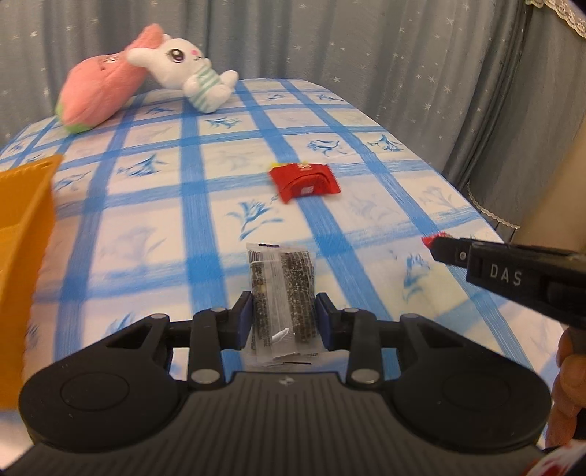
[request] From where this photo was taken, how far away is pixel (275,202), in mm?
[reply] 275 millimetres
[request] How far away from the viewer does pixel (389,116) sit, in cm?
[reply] 93.5 centimetres
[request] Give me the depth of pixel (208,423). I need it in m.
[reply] 0.044 metres
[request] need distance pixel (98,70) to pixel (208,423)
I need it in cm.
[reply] 50.9 centimetres
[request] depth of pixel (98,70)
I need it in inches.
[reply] 12.5 inches
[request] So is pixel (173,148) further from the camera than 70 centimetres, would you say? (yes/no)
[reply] No
